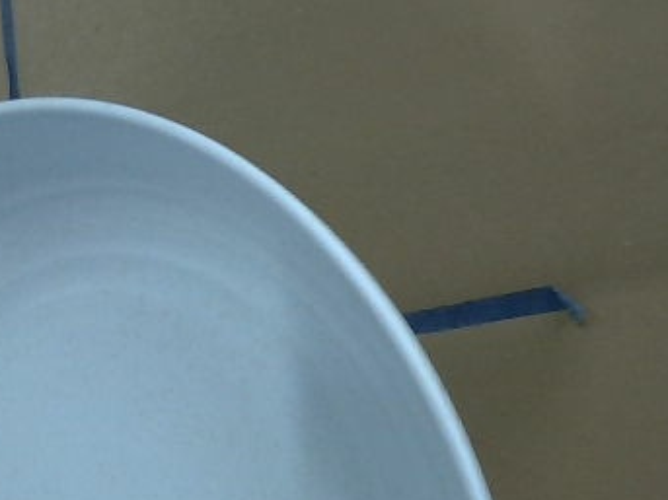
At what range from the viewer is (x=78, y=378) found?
0.674ft

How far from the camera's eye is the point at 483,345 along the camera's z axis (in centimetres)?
35.7

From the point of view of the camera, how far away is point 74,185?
0.194 metres

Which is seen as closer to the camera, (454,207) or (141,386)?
(141,386)

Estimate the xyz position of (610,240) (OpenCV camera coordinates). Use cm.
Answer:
(10.3, -0.4, 32.7)

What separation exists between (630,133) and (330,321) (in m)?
0.198

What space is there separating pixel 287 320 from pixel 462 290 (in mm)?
196

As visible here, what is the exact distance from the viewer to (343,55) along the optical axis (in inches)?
15.90

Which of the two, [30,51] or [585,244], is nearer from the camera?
[585,244]

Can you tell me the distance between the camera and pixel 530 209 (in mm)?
347

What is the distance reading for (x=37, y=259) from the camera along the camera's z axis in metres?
0.206

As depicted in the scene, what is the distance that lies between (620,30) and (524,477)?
17.5 cm

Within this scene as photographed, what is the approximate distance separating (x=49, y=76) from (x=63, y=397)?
1.171 feet

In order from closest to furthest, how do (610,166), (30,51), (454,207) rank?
(610,166) < (454,207) < (30,51)

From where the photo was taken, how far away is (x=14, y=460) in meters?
0.214

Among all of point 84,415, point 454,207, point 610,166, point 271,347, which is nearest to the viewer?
point 271,347

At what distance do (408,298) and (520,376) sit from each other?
0.196ft

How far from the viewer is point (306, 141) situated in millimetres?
414

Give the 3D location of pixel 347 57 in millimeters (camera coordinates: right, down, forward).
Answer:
(6, -86, 402)

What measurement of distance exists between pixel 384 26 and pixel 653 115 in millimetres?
129

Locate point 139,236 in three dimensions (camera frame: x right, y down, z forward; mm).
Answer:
(-40, -3, 193)

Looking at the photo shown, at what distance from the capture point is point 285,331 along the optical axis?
0.584 ft

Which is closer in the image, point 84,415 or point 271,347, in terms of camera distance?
point 271,347
